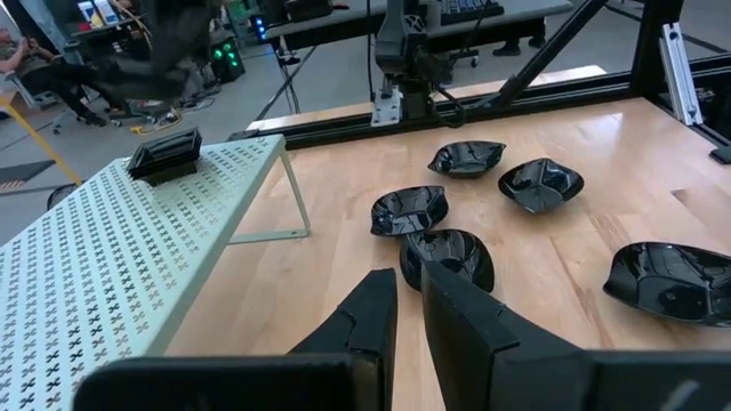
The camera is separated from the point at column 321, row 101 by 2.908 m.
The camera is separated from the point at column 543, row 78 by 0.701 m.
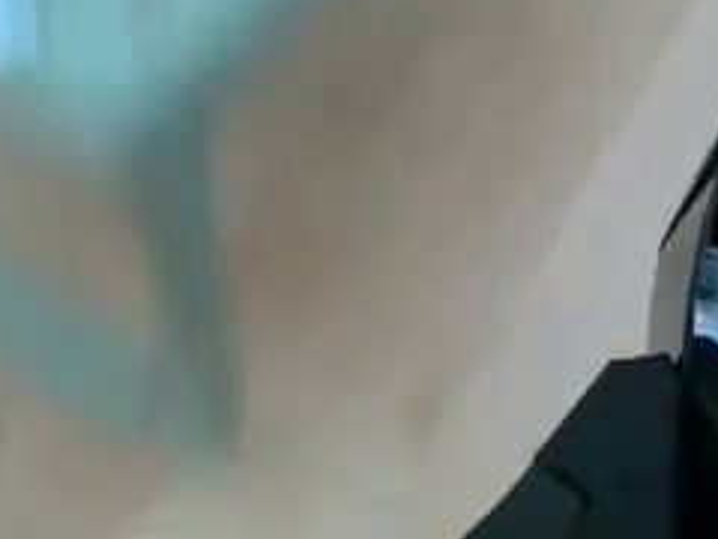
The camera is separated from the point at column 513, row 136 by 0.283 m.
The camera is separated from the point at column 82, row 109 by 0.118 m.
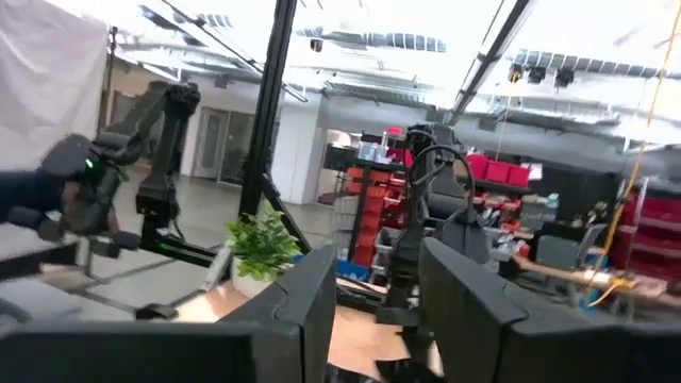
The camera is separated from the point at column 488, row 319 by 0.063 m.
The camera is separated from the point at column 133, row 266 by 3.107 m.
